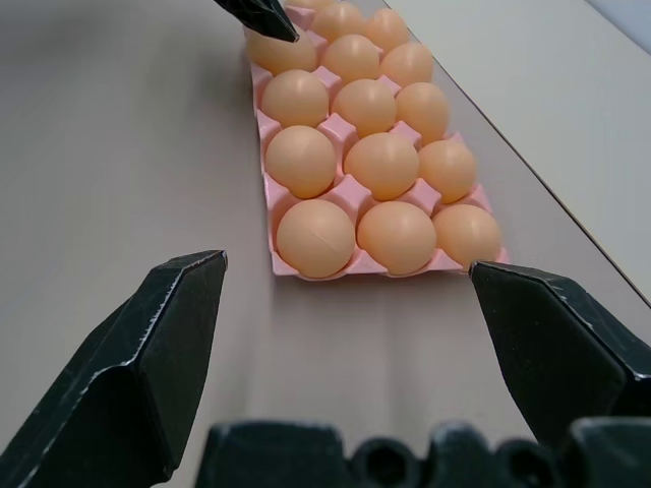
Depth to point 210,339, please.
9.2 centimetres.

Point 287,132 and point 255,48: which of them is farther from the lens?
Point 255,48.

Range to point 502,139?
32.9 centimetres.

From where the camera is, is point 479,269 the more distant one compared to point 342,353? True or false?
False.

